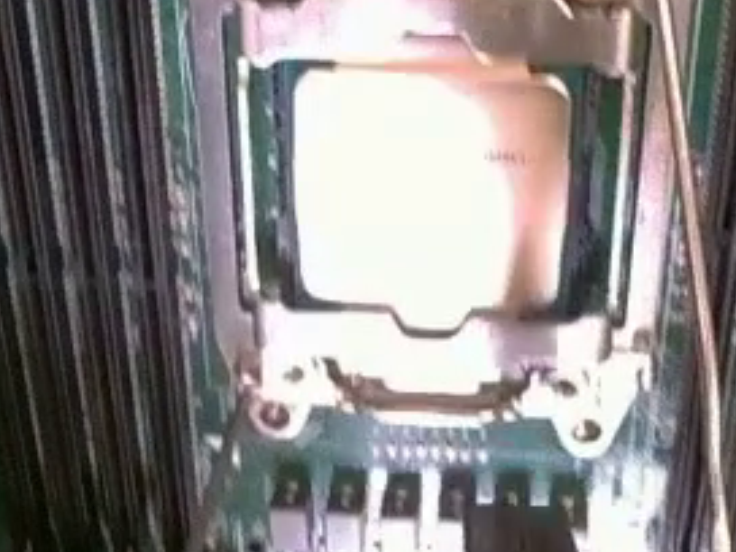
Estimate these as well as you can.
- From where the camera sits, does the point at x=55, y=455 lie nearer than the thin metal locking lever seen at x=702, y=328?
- No.
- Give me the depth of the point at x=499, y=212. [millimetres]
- From where the picture was taken, the point at x=499, y=212 is about 166 millimetres away.
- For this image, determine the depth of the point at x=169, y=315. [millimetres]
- From the lens, the point at x=169, y=315 is about 187 millimetres away.
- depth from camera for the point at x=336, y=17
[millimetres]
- Relative to the camera, the point at x=336, y=17 sits at a depth of 156 millimetres.
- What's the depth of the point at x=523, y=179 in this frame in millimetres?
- From where the picture was taken, the point at x=523, y=179 is about 163 millimetres away.
